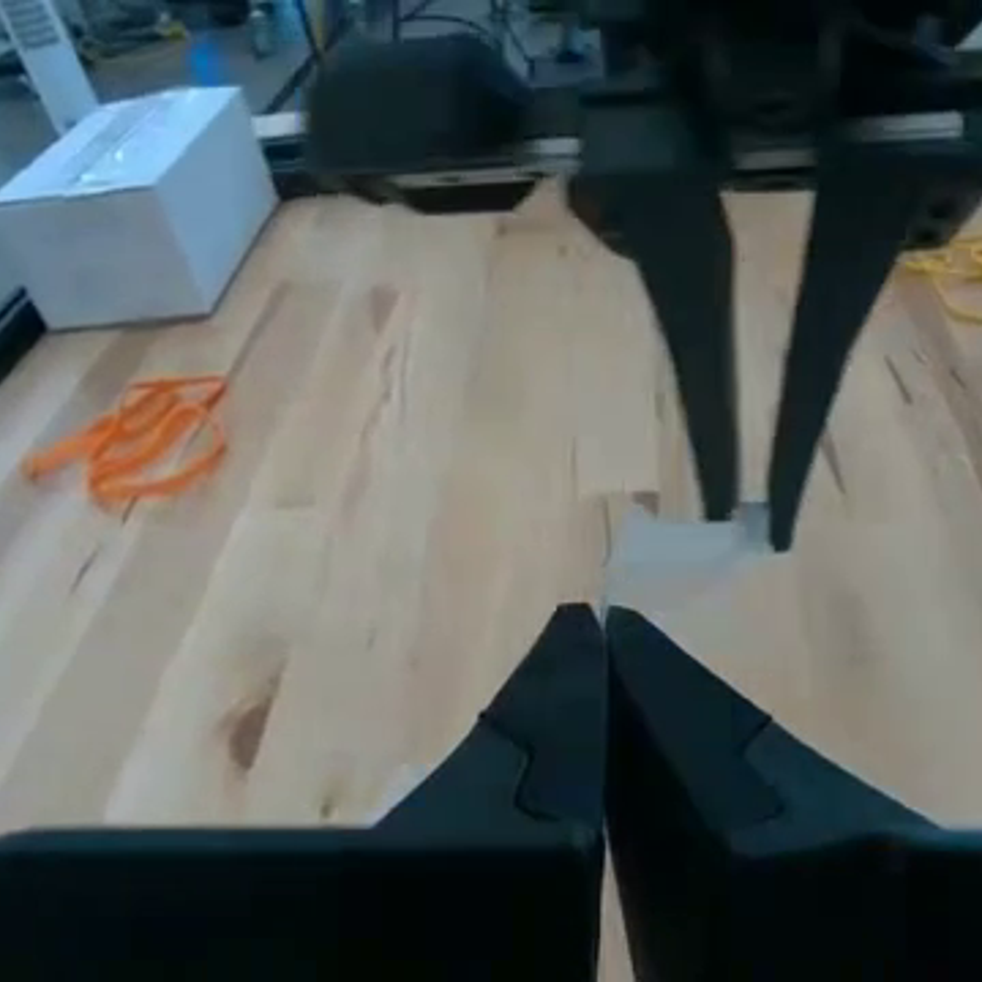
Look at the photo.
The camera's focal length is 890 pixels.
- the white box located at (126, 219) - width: 6.5in.
